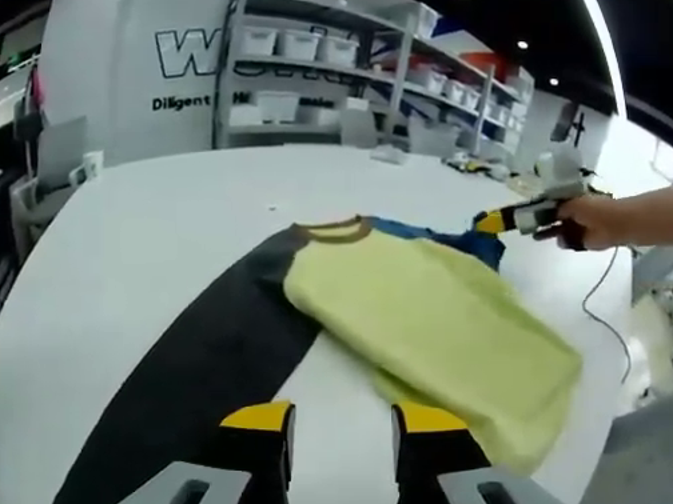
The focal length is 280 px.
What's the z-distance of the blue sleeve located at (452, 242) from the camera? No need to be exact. About 46 cm.
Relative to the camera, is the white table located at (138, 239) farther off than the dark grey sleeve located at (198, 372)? Yep.
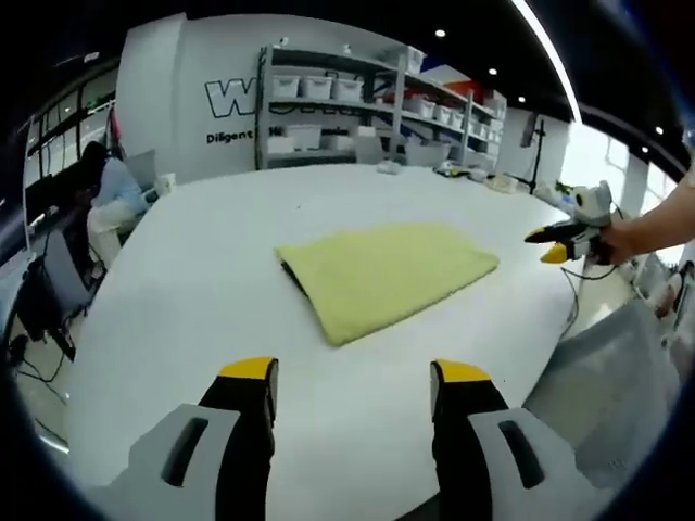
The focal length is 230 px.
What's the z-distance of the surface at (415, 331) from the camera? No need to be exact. About 26 cm.
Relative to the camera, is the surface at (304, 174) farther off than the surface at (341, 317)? Yep.
